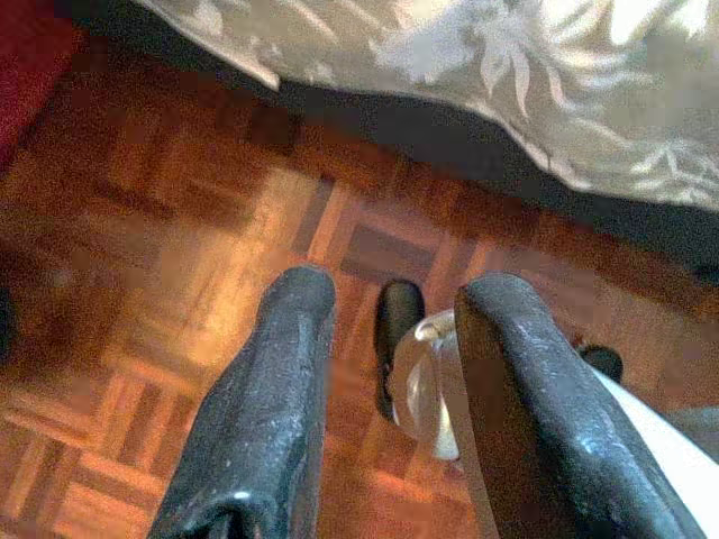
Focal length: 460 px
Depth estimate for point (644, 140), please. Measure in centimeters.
In this image, the depth of point (644, 140) is roughly 36.0 cm.
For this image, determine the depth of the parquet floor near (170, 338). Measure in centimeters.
The distance from the camera to the parquet floor near (170, 338) comes out to 64.8 cm.
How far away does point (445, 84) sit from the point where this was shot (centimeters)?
The photo places point (445, 84) at a depth of 39.4 cm.
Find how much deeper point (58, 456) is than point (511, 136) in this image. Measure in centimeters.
The depth offset of point (58, 456) relative to point (511, 136) is 21.0 cm.
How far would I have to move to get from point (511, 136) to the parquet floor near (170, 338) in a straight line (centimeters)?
The parquet floor near (170, 338) lies at a distance from point (511, 136) of about 52.1 cm.
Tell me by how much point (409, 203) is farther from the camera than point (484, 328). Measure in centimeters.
Along the optical axis, point (409, 203) is offset behind point (484, 328) by 57.8 cm.
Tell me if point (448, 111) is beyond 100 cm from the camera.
no
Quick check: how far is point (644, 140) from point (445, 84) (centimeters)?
The distance of point (644, 140) from point (445, 84) is about 16.7 cm.
